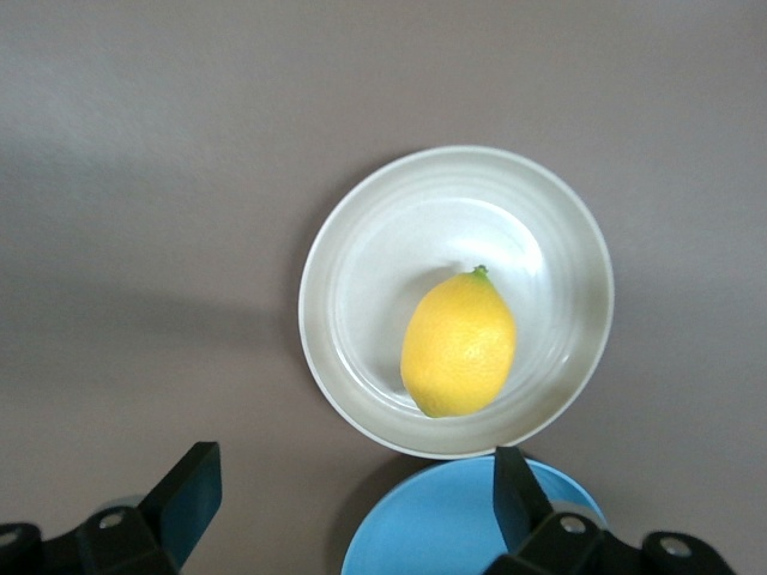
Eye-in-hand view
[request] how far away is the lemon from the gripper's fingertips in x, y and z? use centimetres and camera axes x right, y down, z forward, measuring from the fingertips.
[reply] (4.9, -3.5, 8.5)
